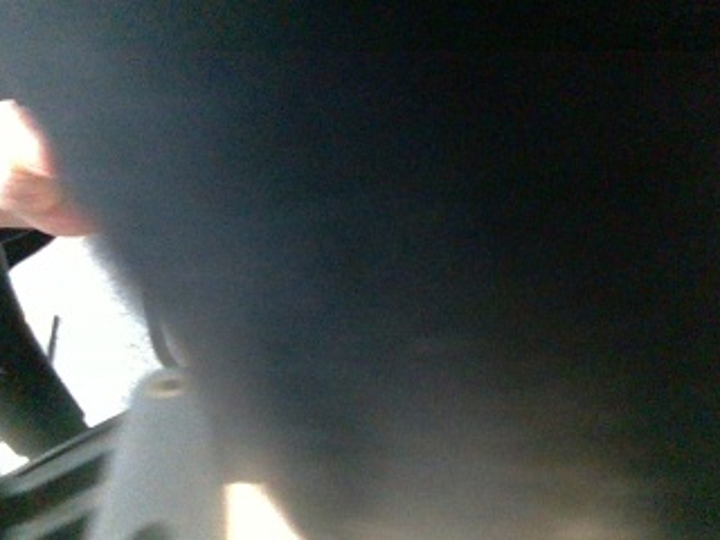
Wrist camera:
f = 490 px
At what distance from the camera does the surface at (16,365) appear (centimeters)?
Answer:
39.7 cm
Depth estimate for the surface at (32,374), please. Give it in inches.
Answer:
16.2 in
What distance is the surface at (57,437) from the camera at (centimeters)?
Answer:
44.7 cm
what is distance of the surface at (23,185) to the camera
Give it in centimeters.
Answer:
21.4 cm
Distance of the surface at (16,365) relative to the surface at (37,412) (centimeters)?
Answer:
5.2 cm
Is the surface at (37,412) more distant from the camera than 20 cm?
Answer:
yes
